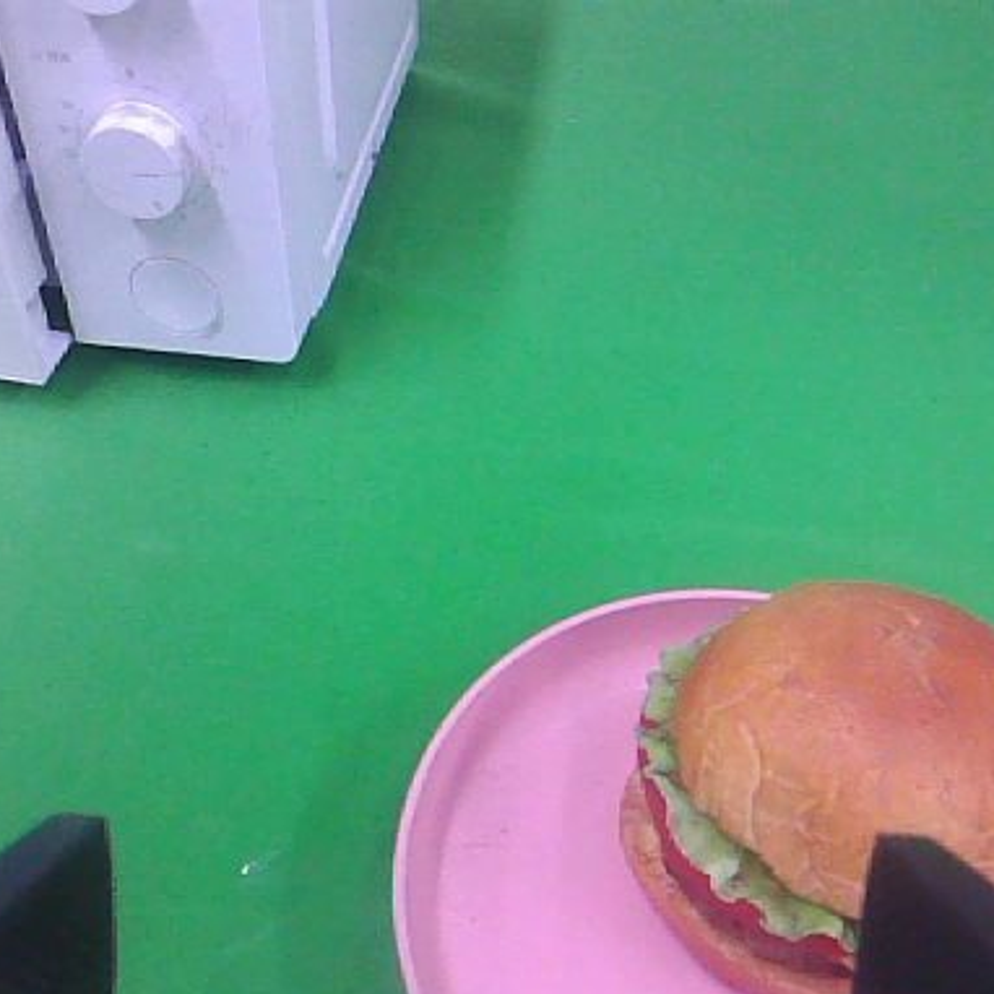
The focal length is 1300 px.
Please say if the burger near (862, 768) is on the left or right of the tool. Right.
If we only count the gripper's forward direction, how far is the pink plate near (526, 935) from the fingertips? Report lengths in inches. 8.5 in.
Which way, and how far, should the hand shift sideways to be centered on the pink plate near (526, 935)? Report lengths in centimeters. Right by 1.2 cm.
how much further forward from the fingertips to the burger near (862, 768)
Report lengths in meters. 0.173 m.
